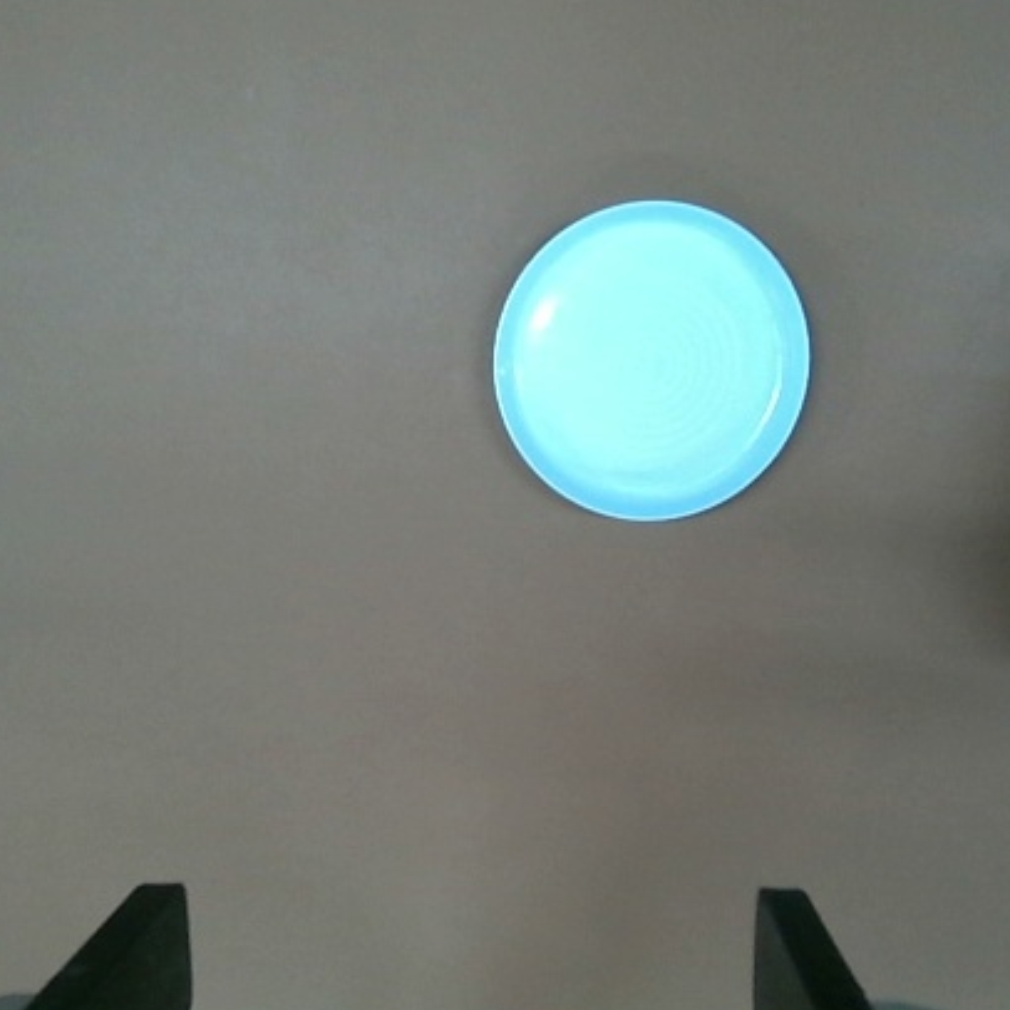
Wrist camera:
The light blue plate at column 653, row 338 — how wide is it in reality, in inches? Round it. 7
